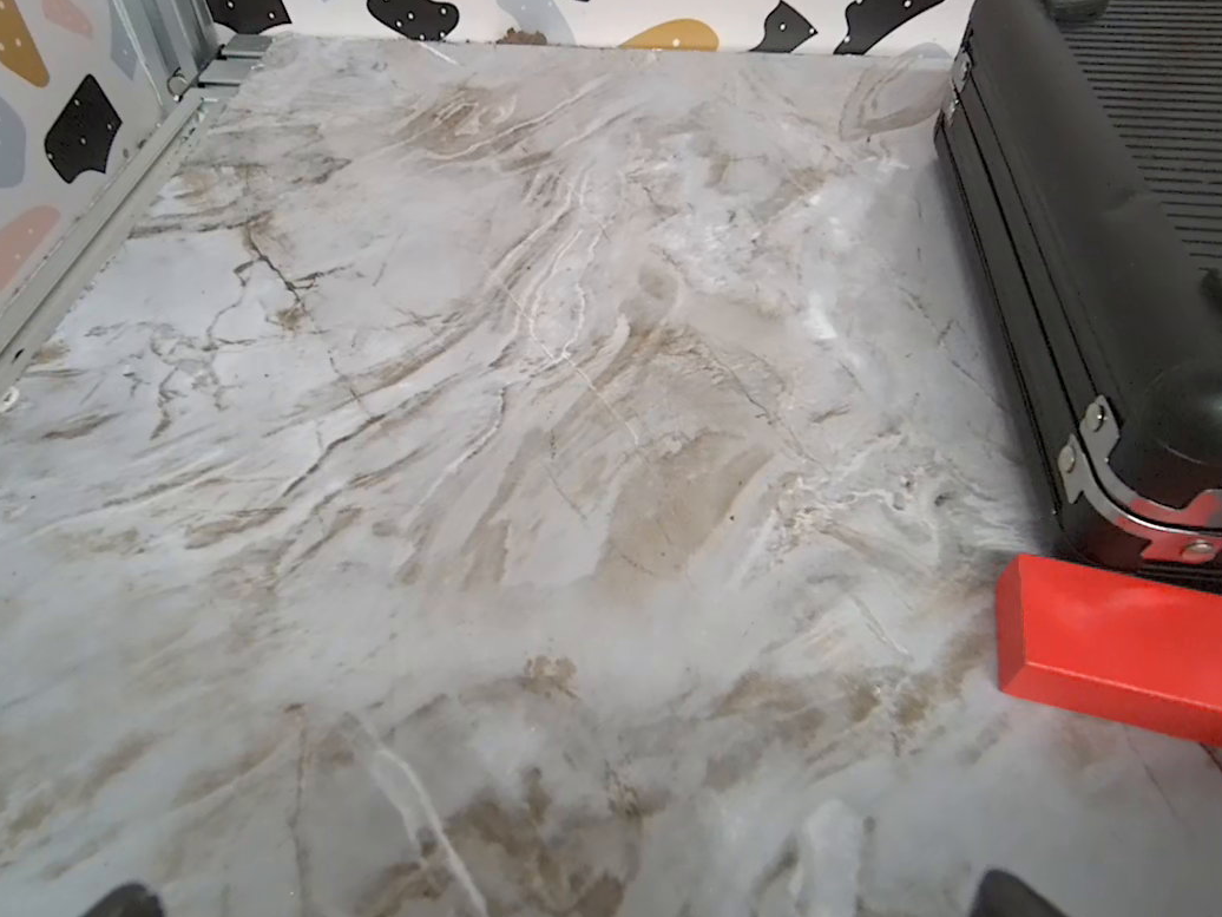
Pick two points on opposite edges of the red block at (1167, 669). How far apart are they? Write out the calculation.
True size ≈ 3.0 cm
Edges: (1155, 730), (1184, 589)
Apparent size = sqrt((1184 - 1155)^2 + (730 - 589)^2) = 144 px
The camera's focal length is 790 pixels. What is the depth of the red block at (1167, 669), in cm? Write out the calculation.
Distance from the camera = focal length * true size / apparent size = 790 * 3.0 / 144 = 16.5 cm
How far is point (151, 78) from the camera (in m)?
0.432
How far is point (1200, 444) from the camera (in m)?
0.156
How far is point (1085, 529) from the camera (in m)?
0.183
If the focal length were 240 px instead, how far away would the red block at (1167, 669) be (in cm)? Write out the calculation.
Distance from the camera = focal length * true size / apparent size = 240 * 3.0 / 144 = 5.0 cm
